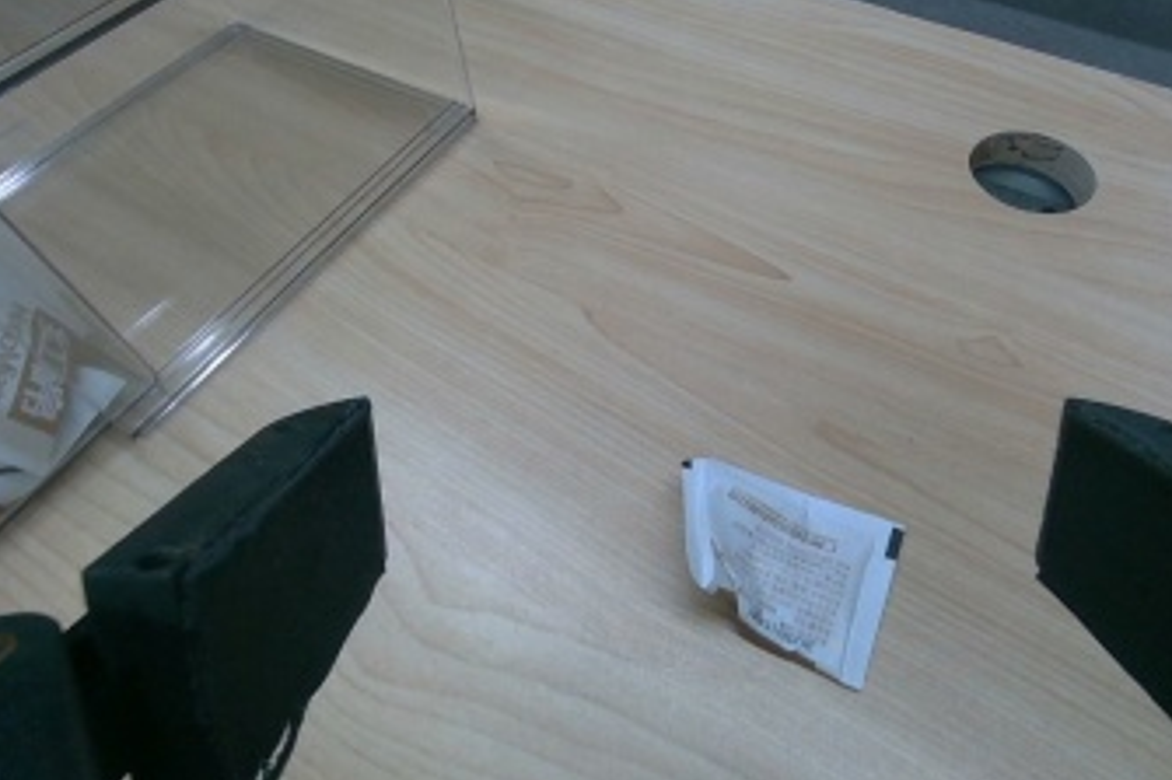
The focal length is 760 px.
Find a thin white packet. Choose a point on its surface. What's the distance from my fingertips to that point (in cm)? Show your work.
Where the fingertips would meet: pixel (706, 425), depth ~ 11.2 cm
Thin white packet: pixel (788, 547), depth ~ 21.6 cm
Ahead = object depth - fingertip depth = 21.6 - 11.2 = 10.4 cm
Right of the fingertips ~ 3.2 cm
Down from the fingertips ~ 4.1 cm
Distance = sqrt(ahead**2 + right**2 + down**2) = sqrt(10.4**2 + 3.2**2 + 4.1**2) = 11.6 cm
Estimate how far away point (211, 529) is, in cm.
6.3
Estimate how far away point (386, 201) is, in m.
0.303
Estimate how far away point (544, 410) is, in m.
0.250
